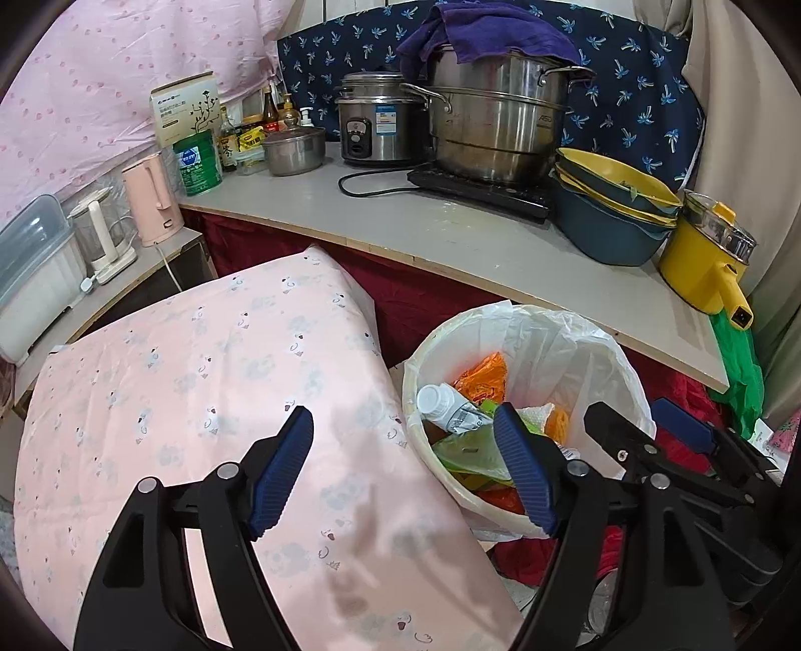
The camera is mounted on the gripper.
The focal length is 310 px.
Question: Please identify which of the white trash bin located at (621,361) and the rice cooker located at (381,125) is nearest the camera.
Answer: the white trash bin

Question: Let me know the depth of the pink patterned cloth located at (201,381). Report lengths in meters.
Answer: 0.29 m

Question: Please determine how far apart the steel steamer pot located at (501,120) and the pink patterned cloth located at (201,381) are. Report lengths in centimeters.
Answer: 58 cm

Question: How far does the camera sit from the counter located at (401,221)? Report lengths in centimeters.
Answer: 48 cm

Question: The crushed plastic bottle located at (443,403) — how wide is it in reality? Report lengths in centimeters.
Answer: 4 cm

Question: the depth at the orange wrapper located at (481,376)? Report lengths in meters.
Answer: 0.37 m

